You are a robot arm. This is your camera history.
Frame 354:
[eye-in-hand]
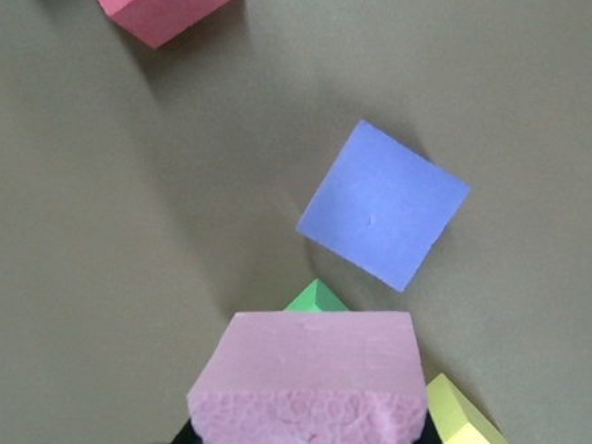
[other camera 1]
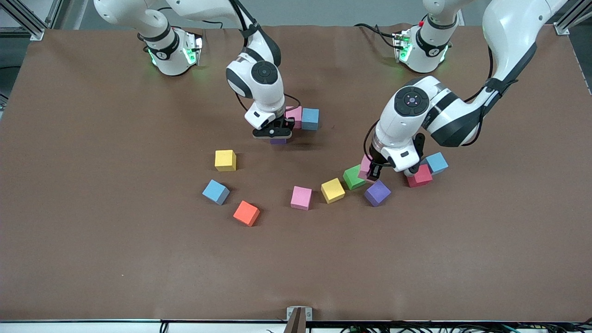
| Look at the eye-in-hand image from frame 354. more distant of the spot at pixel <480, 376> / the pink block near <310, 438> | the spot at pixel <480, 376> |
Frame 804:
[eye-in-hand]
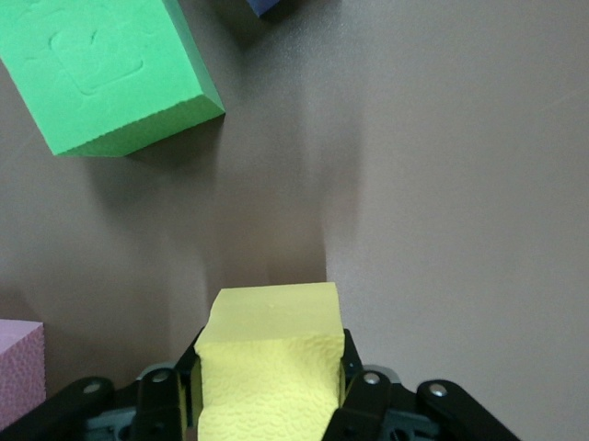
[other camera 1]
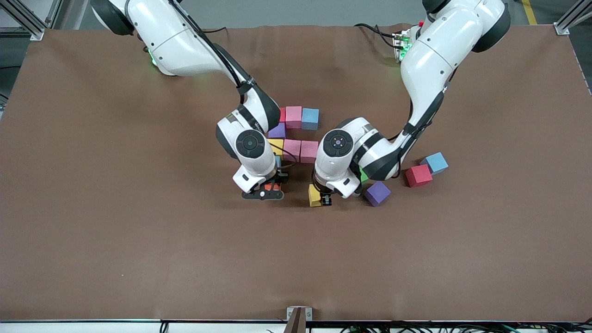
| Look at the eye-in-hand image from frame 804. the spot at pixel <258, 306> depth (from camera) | 15.1 cm |
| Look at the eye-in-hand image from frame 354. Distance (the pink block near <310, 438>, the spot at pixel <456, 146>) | 21.8 cm |
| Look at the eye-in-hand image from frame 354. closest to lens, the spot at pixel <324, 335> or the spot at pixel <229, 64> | the spot at pixel <324, 335> |
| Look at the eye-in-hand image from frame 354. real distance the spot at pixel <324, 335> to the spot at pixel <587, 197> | 22.3 cm |
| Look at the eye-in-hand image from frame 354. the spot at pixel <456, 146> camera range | 29.6 cm |
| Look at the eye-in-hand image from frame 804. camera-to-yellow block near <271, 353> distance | 12.6 cm |
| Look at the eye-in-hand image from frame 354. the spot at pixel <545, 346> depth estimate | 30.6 cm |
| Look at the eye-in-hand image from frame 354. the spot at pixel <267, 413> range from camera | 12.2 cm |
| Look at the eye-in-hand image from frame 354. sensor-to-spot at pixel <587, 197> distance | 29.5 cm |
